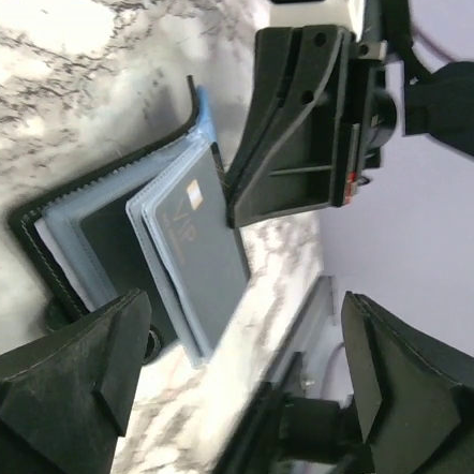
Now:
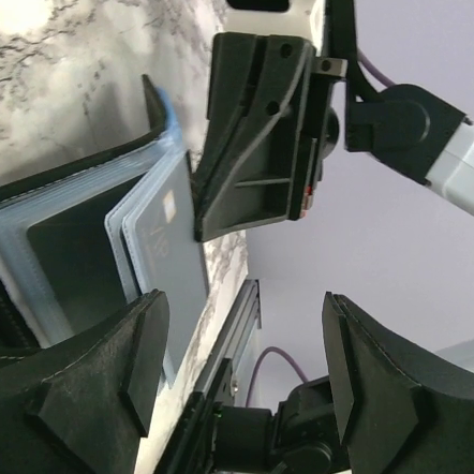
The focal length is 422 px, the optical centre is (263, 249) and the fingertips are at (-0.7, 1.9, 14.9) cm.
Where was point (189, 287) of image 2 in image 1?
[225, 272]
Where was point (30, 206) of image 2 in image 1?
[79, 201]
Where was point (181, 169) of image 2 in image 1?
[208, 160]
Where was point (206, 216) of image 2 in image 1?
[237, 203]
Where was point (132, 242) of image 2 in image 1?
[154, 227]
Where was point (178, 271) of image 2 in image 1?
[210, 256]
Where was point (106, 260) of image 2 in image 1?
[137, 244]
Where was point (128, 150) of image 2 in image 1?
[159, 146]
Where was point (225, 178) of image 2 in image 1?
[258, 167]
